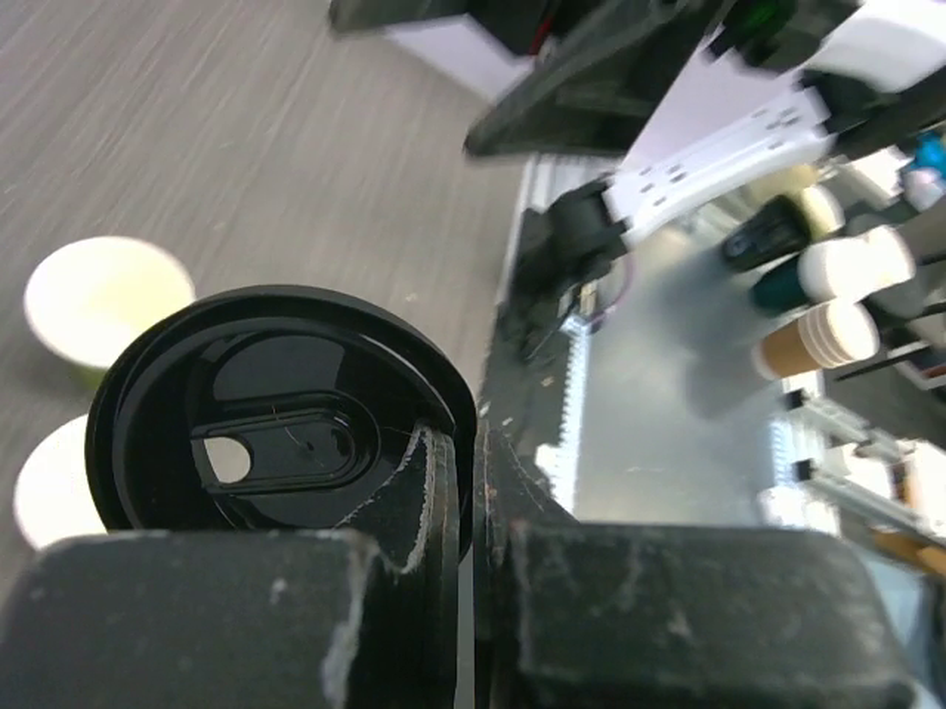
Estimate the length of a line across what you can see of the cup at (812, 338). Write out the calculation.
Actual span ≈ 8.0 cm
Opposite edges: (806, 312), (820, 368)
Apparent span = sqrt((820 - 806)^2 + (368 - 312)^2) = 58 px
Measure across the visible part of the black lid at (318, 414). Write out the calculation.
Actual span ≈ 8.8 cm
Opposite edges: (95, 400), (475, 425)
Apparent span = sqrt((475 - 95)^2 + (425 - 400)^2) = 381 px
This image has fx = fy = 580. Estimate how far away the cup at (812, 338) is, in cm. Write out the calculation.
Depth = focal length * actual span / apparent span = 580 * 8.0 / 58 = 80.0 cm
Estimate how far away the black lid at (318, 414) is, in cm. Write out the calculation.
Depth = focal length * actual span / apparent span = 580 * 8.8 / 381 = 13.4 cm
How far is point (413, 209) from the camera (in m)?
0.650
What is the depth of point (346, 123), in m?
0.649
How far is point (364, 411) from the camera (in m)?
0.149
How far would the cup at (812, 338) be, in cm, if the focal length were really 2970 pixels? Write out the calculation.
Depth = focal length * actual span / apparent span = 2970 * 8.0 / 58 = 409.7 cm
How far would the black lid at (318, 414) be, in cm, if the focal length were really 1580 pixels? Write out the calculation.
Depth = focal length * actual span / apparent span = 1580 * 8.8 / 381 = 36.5 cm
